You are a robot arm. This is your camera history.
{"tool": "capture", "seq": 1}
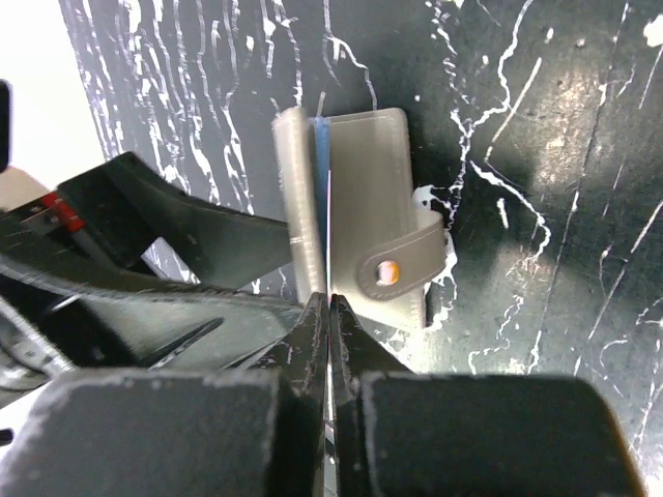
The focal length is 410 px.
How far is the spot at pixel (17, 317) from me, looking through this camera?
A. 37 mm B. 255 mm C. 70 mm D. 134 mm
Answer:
D.
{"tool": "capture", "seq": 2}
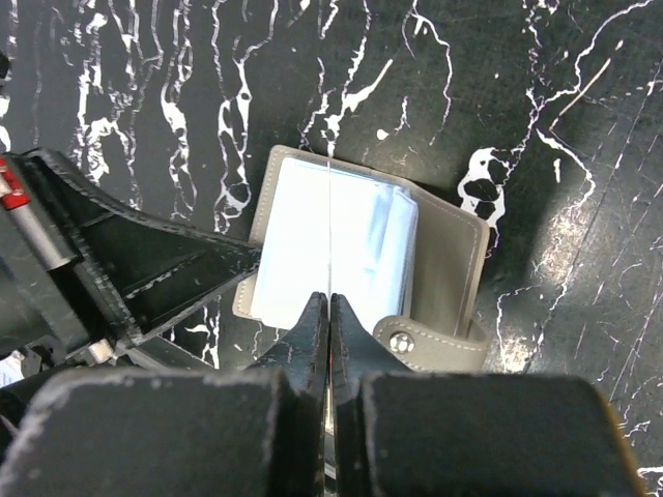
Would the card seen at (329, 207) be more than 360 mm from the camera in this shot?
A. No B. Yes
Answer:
A.
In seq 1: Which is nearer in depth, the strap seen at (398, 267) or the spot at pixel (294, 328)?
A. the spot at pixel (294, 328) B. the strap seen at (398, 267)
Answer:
A.
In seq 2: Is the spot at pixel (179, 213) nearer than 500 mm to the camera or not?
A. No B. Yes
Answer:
B.
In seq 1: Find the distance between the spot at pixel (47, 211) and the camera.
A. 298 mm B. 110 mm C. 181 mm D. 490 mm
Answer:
C.
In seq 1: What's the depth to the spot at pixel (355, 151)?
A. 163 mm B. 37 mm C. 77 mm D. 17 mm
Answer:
A.
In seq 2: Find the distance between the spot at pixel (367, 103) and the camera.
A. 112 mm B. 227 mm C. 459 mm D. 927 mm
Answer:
B.
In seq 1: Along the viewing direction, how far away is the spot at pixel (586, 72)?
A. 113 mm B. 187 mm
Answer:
A.
